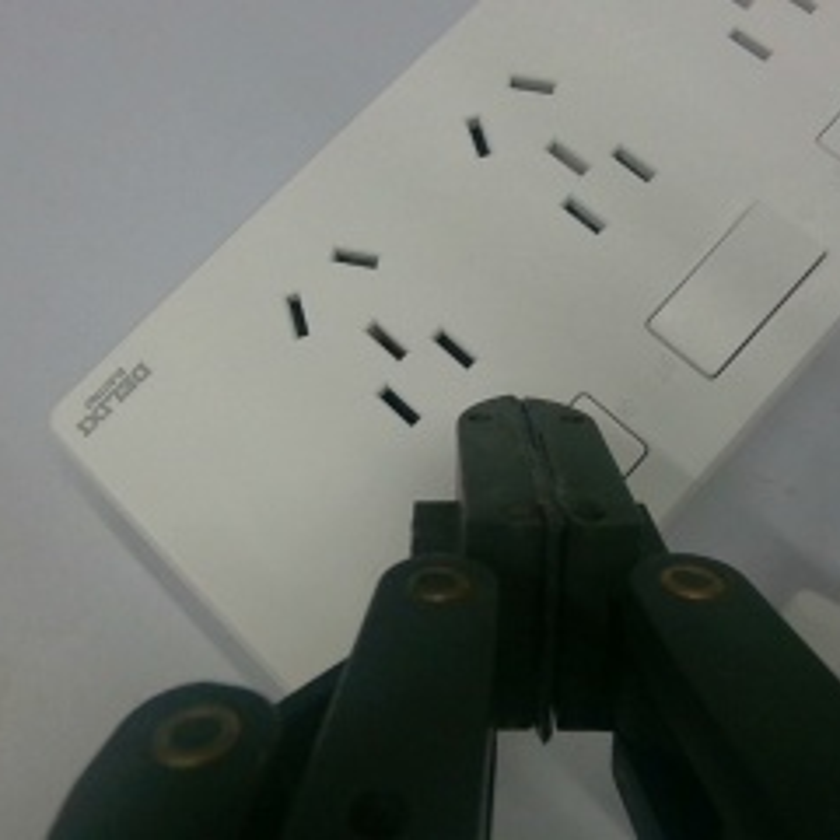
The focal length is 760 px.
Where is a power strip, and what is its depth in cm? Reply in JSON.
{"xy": [596, 218], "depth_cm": 12.5}
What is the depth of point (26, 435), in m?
0.151
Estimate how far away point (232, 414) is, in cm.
12.1
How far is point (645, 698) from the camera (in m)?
0.069
